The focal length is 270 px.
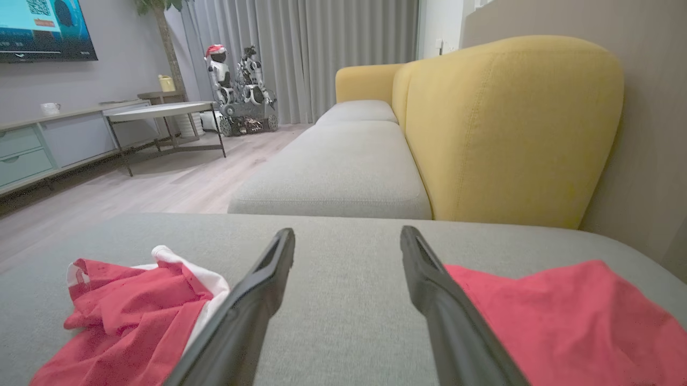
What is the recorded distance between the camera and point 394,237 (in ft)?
1.434

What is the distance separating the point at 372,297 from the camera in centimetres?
31.4

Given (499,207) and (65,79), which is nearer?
(499,207)

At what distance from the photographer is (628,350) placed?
205 mm

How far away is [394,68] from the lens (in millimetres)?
2608

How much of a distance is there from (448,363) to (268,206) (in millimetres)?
682

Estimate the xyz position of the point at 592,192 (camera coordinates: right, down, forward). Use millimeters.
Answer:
(529, -47, 545)

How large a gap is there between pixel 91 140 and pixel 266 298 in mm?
2864

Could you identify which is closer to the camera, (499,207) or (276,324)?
(276,324)

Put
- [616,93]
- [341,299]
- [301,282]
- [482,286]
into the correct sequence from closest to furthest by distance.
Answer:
[482,286], [341,299], [301,282], [616,93]

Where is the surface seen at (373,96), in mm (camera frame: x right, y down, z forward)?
(305, -1232, 2747)

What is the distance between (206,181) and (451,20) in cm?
200.4

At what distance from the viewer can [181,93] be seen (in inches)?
115.25

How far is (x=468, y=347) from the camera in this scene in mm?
62

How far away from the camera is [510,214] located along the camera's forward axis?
578 mm

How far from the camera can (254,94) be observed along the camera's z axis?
10.801 ft

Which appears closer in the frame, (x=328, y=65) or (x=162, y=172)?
(x=162, y=172)

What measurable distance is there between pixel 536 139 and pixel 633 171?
18.4 centimetres

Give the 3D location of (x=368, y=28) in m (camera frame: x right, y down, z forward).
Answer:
(0.310, -2.316, 3.240)

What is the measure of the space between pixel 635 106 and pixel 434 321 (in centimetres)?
67.5

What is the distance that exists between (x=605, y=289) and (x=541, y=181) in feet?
1.200

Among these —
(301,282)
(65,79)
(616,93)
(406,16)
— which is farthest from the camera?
(406,16)

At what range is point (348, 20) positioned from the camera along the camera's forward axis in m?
3.225
